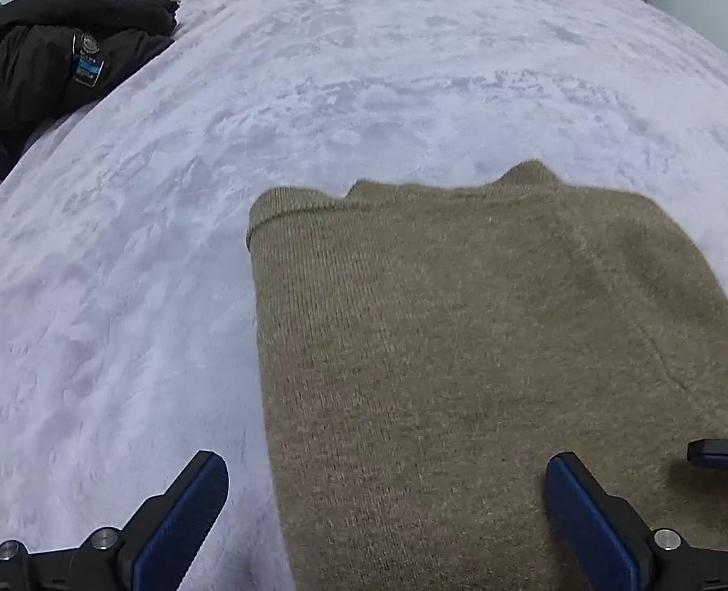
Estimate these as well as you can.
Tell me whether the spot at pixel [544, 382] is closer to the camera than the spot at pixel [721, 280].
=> Yes
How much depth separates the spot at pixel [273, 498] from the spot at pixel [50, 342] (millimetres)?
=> 63mm
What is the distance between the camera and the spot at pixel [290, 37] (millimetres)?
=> 390mm
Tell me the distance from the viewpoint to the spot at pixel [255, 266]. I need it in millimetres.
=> 173mm
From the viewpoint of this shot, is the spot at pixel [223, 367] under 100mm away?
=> No
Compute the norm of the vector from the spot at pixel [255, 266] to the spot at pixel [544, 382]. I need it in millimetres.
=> 128mm
